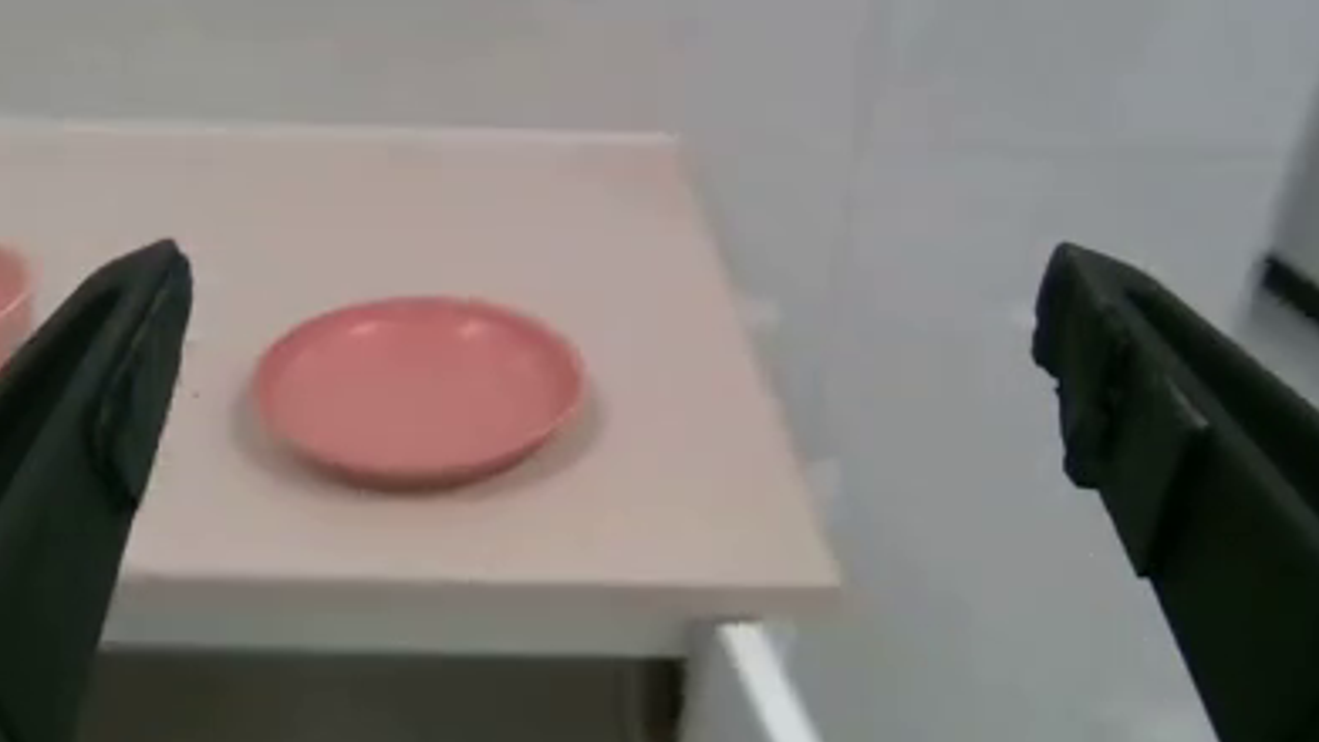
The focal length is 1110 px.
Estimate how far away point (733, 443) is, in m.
0.542
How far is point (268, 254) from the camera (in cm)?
72.4
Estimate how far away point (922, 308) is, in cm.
107.6
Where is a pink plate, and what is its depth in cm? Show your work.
Position in the image: (419, 389)
Opposite edges: (254, 391), (581, 391)
Apparent span = 581 - 254 = 327 px
Real span: about 16.4 cm
Distance from the camera = focal length * real span / apparent span = 1110 * 16.4 / 327 = 55.7 cm
